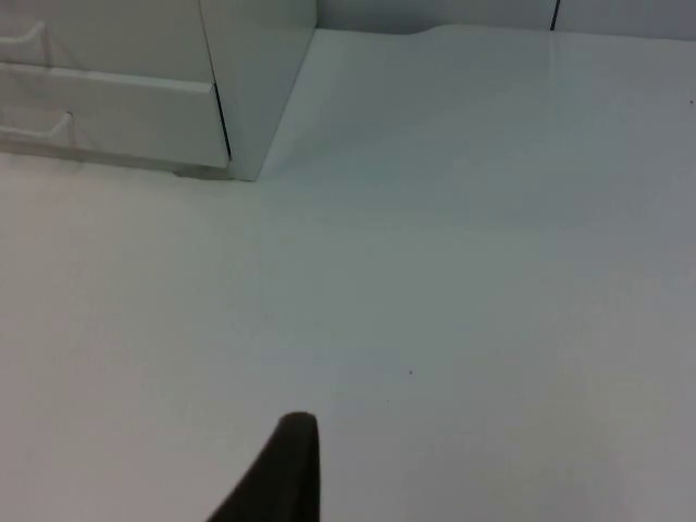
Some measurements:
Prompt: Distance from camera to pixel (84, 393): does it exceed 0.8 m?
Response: no

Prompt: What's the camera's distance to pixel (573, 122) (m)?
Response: The camera is 0.616 m from pixel (573, 122).

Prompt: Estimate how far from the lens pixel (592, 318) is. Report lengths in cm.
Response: 47.2 cm or so.

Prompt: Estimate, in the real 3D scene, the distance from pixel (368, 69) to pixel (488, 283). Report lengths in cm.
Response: About 29.7 cm.

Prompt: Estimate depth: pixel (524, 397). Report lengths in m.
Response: Maybe 0.433 m.

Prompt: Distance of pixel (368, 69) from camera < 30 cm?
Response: no

